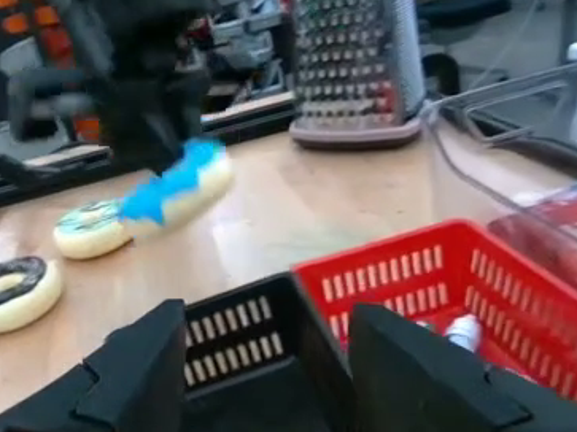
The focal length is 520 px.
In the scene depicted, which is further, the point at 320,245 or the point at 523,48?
the point at 523,48

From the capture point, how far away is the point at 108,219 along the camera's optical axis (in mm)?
469

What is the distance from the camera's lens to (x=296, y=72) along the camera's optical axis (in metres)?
0.59

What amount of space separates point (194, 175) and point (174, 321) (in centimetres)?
21.8

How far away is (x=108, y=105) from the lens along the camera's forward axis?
320mm

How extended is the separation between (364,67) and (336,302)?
12.54 inches

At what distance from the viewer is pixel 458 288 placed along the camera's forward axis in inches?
12.91

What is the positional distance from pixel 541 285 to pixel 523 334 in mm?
31

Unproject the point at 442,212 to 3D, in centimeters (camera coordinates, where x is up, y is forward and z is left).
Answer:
(0.2, 36.6, -10.2)

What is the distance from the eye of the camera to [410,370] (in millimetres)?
81

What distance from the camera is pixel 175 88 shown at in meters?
0.35

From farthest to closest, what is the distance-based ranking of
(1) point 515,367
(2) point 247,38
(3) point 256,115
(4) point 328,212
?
(2) point 247,38, (3) point 256,115, (4) point 328,212, (1) point 515,367

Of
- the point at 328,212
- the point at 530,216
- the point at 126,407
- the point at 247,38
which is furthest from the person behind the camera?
the point at 247,38

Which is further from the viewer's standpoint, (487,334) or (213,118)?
(213,118)

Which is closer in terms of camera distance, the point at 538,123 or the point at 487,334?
the point at 487,334

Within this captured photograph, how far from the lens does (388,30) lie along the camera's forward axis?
534 millimetres

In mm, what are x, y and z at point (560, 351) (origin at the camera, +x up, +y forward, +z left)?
(-65, 260, -127)

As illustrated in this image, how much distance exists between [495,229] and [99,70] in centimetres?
27.6

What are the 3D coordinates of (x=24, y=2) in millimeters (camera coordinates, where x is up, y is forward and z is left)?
(1026, 2317, 1261)

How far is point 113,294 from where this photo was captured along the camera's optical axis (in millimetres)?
407

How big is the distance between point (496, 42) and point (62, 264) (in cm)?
340.1

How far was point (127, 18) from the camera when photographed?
32.6 cm

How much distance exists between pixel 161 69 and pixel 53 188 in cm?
36.5
